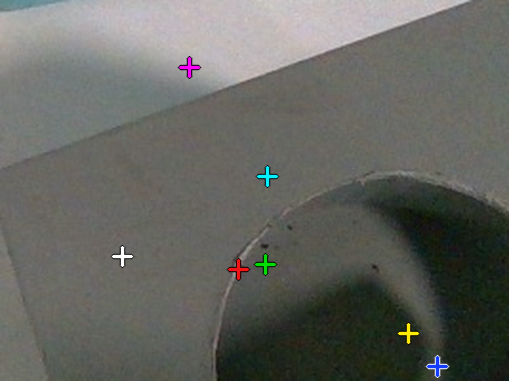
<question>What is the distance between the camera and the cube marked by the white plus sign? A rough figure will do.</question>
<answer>4in</answer>
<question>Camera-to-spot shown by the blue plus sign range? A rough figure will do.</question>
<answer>4in</answer>
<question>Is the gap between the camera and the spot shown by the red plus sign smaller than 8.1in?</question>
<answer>yes</answer>
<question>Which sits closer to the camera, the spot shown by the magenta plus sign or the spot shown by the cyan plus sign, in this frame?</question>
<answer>the spot shown by the cyan plus sign</answer>
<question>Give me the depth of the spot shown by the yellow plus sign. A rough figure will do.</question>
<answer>4in</answer>
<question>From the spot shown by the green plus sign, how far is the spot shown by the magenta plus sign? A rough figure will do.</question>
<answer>4in</answer>
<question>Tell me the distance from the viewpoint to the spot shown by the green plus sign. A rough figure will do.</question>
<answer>4in</answer>
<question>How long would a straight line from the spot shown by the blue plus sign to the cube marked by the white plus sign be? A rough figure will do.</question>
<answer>2in</answer>
